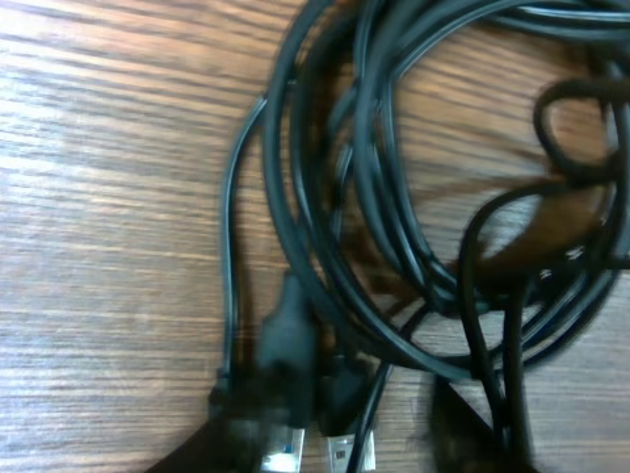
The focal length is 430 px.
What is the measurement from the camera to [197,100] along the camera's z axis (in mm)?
95

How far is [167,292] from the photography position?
0.330ft

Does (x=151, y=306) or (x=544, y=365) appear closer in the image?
(x=151, y=306)

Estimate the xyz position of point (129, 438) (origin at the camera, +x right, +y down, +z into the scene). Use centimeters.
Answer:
(-4.4, 4.8, 10.5)

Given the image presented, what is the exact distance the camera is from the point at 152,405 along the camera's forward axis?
104 millimetres

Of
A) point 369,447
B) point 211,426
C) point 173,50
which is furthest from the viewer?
point 369,447

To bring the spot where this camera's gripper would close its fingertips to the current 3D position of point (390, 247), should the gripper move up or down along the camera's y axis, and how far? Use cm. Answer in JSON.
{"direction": "up", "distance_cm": 3.1}

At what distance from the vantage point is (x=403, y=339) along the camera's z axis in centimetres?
10.1

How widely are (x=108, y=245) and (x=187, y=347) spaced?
0.096 feet

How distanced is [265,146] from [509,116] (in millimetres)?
65

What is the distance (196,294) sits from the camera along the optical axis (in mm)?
102

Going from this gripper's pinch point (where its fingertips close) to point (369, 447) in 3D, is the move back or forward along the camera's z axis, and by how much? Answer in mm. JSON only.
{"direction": "forward", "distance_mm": 19}

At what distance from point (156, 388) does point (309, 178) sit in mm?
61

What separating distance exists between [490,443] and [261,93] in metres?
0.082

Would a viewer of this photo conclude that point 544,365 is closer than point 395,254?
No

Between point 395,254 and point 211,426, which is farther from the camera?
point 395,254

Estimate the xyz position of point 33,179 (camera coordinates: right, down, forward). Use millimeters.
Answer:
(-57, -12, 92)

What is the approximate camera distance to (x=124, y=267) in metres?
0.098

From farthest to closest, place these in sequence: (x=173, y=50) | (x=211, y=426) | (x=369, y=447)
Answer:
(x=369, y=447) > (x=173, y=50) > (x=211, y=426)

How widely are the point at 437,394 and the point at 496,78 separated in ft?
0.263

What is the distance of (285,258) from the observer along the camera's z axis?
104 millimetres

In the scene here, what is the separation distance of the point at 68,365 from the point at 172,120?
59 millimetres

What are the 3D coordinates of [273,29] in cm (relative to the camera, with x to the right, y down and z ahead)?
(-0.9, -4.6, 9.6)

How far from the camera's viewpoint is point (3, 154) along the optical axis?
9.1 centimetres

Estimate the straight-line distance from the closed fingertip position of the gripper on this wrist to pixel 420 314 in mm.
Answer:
29

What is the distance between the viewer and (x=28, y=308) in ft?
0.316

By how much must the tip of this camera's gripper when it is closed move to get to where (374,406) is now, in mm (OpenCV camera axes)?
(7, 10, 14)
